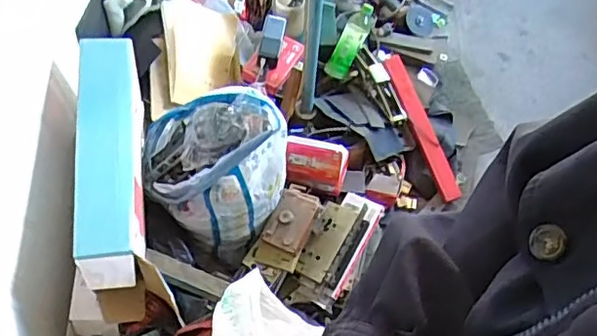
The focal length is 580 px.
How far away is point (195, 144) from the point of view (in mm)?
1084

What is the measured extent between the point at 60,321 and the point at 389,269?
2.640ft

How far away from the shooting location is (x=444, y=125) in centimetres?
147.3

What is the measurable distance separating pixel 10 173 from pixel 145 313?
35.1 cm

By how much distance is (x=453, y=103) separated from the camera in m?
1.476

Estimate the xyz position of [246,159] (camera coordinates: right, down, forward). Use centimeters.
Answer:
(-9.5, -1.5, 105.5)

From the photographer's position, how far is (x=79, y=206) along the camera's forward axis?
90.8 centimetres

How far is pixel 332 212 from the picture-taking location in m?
1.287

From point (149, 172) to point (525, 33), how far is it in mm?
930

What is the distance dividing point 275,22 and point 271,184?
0.375 meters

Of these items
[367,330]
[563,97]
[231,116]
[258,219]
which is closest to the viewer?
[367,330]

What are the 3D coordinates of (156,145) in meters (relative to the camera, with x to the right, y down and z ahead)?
(-0.287, -0.046, 1.169)

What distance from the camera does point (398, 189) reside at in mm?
1430

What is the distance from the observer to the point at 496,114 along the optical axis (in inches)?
57.29

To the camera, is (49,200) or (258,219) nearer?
(49,200)

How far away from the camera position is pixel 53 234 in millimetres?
1013

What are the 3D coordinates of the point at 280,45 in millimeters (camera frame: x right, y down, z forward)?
(-40, -270, 1276)

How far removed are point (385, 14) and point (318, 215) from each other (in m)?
0.534

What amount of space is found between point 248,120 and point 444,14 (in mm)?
636

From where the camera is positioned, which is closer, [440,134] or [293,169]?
[293,169]

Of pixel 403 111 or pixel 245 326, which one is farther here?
pixel 403 111

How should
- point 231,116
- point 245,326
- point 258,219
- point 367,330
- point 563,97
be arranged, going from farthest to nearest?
1. point 563,97
2. point 258,219
3. point 231,116
4. point 245,326
5. point 367,330

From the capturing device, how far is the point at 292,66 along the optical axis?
1319 mm
